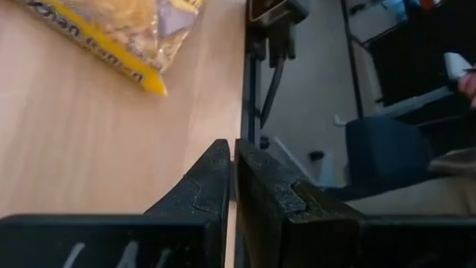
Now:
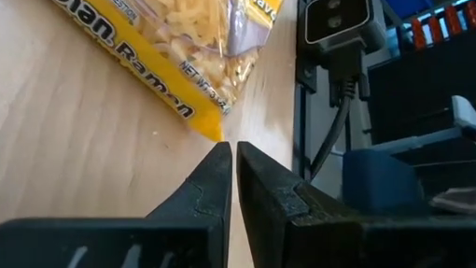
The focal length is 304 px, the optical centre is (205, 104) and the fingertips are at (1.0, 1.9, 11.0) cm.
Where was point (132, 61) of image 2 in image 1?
[96, 48]
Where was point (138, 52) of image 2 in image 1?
[98, 42]
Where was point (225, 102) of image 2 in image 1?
[160, 67]
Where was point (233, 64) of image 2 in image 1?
[165, 42]
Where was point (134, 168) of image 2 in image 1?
[113, 127]
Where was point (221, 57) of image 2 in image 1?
[154, 37]
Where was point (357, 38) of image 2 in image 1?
[284, 12]
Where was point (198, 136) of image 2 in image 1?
[150, 93]
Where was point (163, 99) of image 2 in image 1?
[123, 71]
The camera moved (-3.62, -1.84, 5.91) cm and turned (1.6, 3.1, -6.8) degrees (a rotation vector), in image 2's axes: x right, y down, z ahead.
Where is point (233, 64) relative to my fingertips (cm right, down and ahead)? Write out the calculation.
Match in image 1: (165, 42)
Lens distortion: small
With the camera's turn undone = (165, 42) rotated by (-1.6, -3.1, 6.8) degrees = (156, 45)
Shift in x = 156 − 233 = -77 px
Pixels from centre = 156 − 205 = -49 px
Depth = (focal length × move right − pixels from centre × move ahead) ÷ shift = (304 × (-3.62) − (-49) × 5.91) ÷ (-77) = (-1100.48 − (-289.59)) ÷ (-77) = -810.89 ÷ (-77) = 10.5 cm
Right of the camera = (x − centre x) × depth ÷ focal length = (233 − 205) × 10.5 ÷ 304 = 1.0 cm
Down from the camera = (y − centre y) × depth ÷ focal length = (64 − 104) × 10.5 ÷ 304 = -1.4 cm
Offset = (right, down, depth) − fingertips = (1.0, -1.4, 10.5) − (1.0, 1.9, 11.0) = (0.0, -3.3, -0.5) cm
Between the fingers? no
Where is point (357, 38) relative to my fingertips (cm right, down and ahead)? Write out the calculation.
Match in image 1: (284, 12)
Lens distortion: small
With the camera's turn undone = (284, 12) rotated by (-1.6, -3.1, 6.8) degrees = (276, 31)
Shift in x = 276 − 357 = -81 px
Pixels from centre = 276 − 205 = 71 px
Depth = (focal length × move right − pixels from centre × move ahead) ÷ shift = (304 × (-3.62) − 71 × 5.91) ÷ (-81) = (-1100.48 − 419.61) ÷ (-81) = -1520.09 ÷ (-81) = 18.8 cm
Right of the camera = (x − centre x) × depth ÷ focal length = (357 − 205) × 18.8 ÷ 304 = 9.4 cm
Down from the camera = (y − centre y) × depth ÷ focal length = (38 − 104) × 18.8 ÷ 304 = -4.1 cm
Offset = (right, down, depth) − fingertips = (9.4, -4.1, 18.8) − (1.0, 1.9, 11.0) = (8.4, -6.0, 7.8) cm
Between the fingers? no
